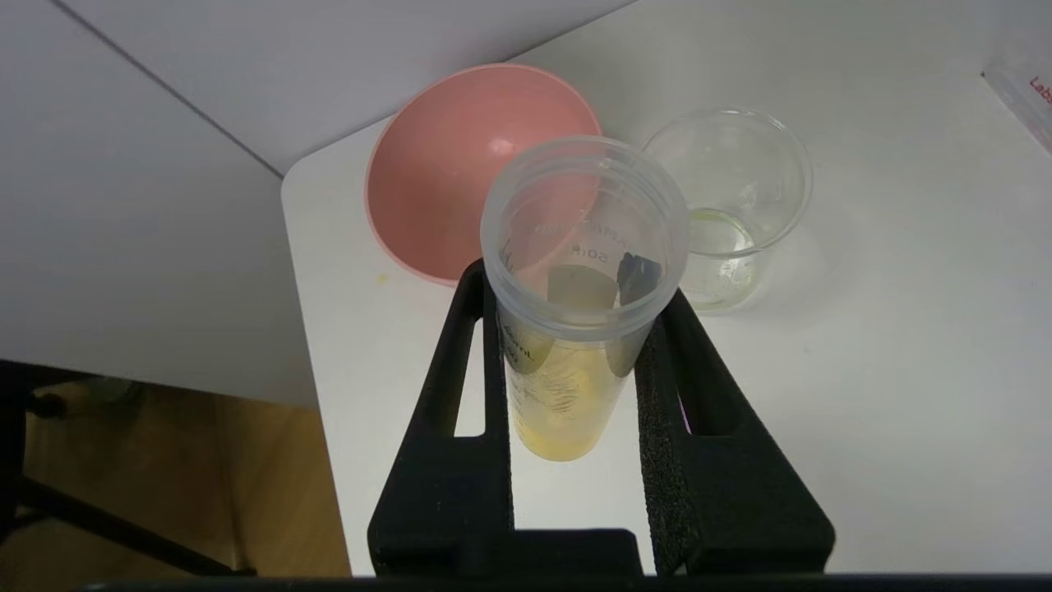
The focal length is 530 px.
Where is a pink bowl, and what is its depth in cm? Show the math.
Pixel: (498, 108)
Edges: (381, 245), (548, 72)
Size in the image = sqrt((548 - 381)**2 + (245 - 72)**2) = 240 px
True size ~ 14.6 cm
Distance from the camera = focal length * true size / size in the image = 530 * 14.6 / 240 = 32.2 cm
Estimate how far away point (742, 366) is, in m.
0.32
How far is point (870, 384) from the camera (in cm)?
30.3
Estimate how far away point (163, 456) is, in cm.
126.2
